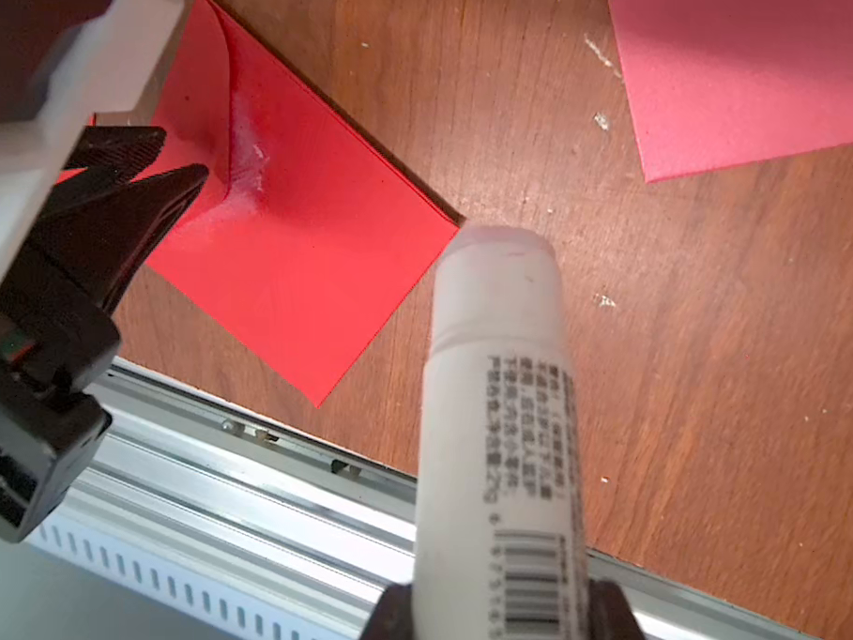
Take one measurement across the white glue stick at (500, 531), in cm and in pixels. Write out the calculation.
True span ≈ 2.2 cm
Opposite edges: (417, 531), (582, 531)
Span in pixels = 582 - 417 = 165 px
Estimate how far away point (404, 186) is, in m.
0.205
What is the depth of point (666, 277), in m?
0.192
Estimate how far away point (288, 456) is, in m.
0.295
